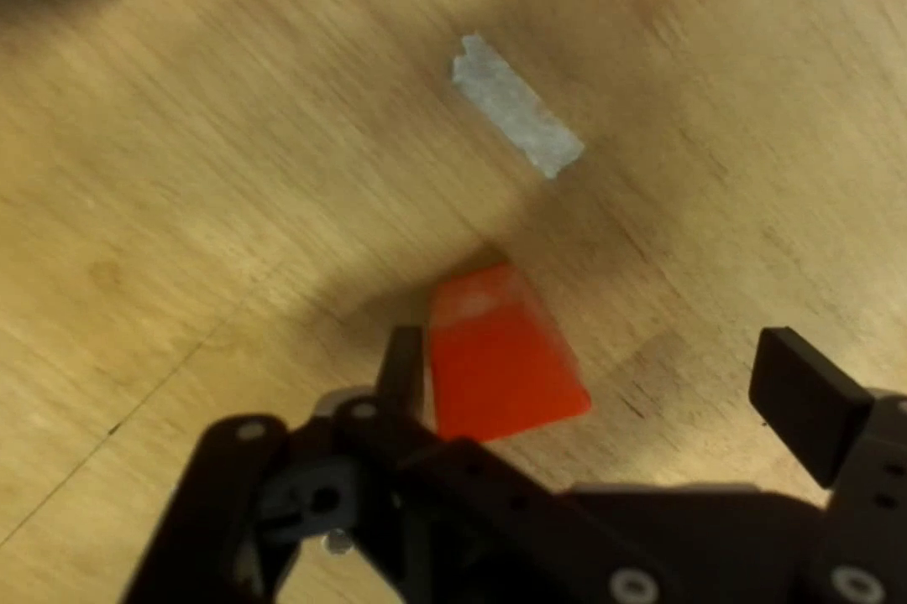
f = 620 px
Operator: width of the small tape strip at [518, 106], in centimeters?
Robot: About 1.4 cm, judging by the image.
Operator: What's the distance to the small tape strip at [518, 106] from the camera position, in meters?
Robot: Looks like 0.164 m.
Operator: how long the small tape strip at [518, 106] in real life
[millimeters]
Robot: Roughly 41 mm at its longest.
